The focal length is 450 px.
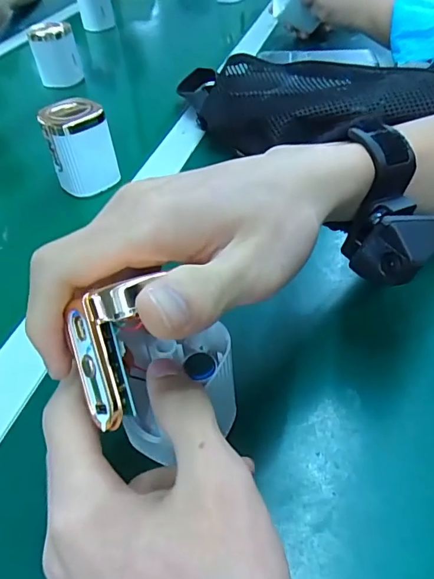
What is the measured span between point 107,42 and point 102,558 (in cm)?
94.5

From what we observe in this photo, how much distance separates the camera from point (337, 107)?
386 mm

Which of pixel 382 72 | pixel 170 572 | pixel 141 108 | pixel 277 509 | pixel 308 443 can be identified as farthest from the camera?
pixel 141 108

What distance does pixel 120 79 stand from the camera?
891 mm

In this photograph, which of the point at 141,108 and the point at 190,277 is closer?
the point at 190,277

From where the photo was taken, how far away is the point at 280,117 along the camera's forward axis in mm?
397

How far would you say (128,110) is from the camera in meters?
0.949

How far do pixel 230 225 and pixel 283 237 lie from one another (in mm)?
24

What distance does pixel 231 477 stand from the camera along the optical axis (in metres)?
0.156

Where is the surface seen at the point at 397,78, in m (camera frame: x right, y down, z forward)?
(0.156, -0.182, 0.392)

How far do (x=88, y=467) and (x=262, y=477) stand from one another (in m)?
0.103

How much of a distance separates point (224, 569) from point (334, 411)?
0.132 meters

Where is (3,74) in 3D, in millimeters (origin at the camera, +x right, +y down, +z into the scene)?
(-392, -395, 834)

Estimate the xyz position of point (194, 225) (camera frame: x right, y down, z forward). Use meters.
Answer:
(-0.008, -0.024, 0.170)

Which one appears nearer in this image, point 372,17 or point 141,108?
point 372,17

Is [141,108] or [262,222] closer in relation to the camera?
[262,222]

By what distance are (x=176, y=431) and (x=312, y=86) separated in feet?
1.266

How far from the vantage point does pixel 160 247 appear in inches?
6.60

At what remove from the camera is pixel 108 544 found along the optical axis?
0.142 m

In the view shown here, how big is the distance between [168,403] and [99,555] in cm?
5.2

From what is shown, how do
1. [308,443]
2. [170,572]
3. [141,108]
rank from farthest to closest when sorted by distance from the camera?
[141,108] → [308,443] → [170,572]

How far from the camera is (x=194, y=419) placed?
0.167m

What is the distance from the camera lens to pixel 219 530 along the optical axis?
0.143 m
